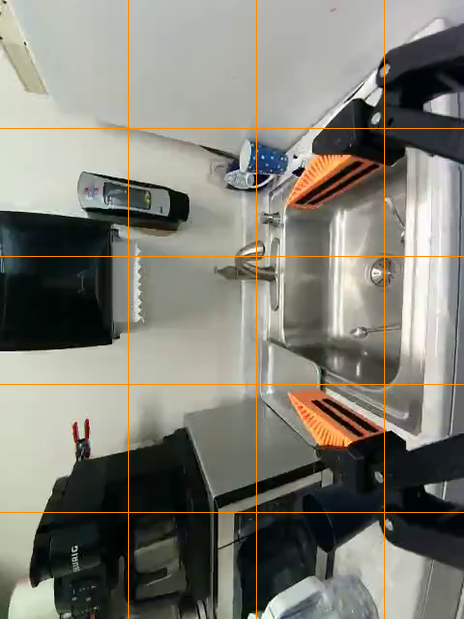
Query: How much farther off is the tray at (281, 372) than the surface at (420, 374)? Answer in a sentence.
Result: The depth of the tray at (281, 372) exceeds that of the surface at (420, 374) by 391 mm.
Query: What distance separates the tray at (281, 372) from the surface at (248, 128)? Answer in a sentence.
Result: Measured in 3D, the distance from the tray at (281, 372) to the surface at (248, 128) is 780 mm.
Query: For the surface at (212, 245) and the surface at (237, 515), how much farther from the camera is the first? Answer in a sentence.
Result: The extra depth of the surface at (212, 245) over the surface at (237, 515) is 397 mm.
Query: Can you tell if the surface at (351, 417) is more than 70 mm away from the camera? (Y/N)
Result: Y
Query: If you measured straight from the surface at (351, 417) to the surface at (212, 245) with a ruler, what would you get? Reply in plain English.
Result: Straight-line distance, the surface at (351, 417) to the surface at (212, 245): 782 mm.
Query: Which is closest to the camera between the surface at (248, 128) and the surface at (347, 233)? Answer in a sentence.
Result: In the comparison between the surface at (248, 128) and the surface at (347, 233), the closer to the camera is the surface at (248, 128).
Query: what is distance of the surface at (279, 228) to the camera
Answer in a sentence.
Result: Looking through the camera, the surface at (279, 228) is about 811 mm away.
